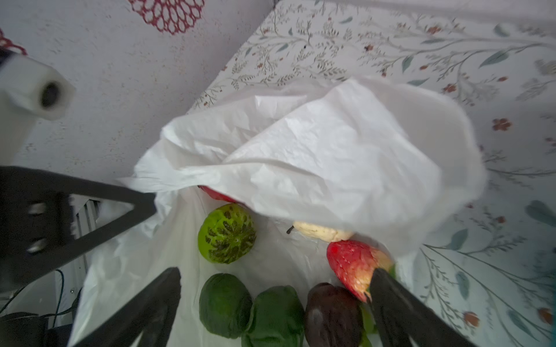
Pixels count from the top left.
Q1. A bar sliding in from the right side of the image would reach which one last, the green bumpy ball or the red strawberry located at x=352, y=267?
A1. The green bumpy ball.

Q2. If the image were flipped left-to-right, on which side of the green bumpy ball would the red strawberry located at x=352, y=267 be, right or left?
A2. Left.

